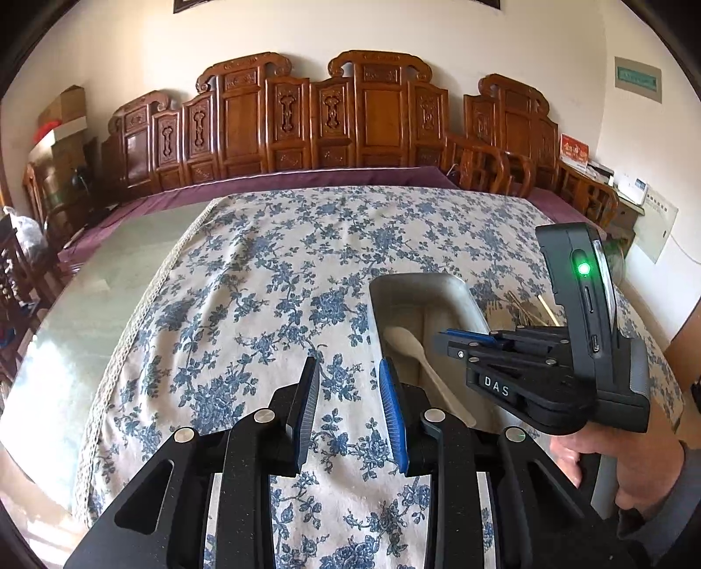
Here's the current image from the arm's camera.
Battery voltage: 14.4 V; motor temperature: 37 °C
Which is nearest the camera out of the spot at pixel (242, 317) and the spot at pixel (520, 496)? The spot at pixel (520, 496).
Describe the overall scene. A table covered with a blue and white floral cloth stands in a room with carved wooden furniture along the far wall. On the cloth are a grey tray with a wooden spoon in it and some utensils beside it. Black gripper jaws reach in from the bottom, and a hand on the right holds another black gripper.
What's the z-distance of the spot at pixel (235, 158) from the camera? Round it. Roughly 45 in.
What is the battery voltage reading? 14.4 V
What's the depth to the tray at (416, 279)? Round it. Roughly 13 in.
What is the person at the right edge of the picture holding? A black hand-held gripper device
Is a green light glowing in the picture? Yes, it is.
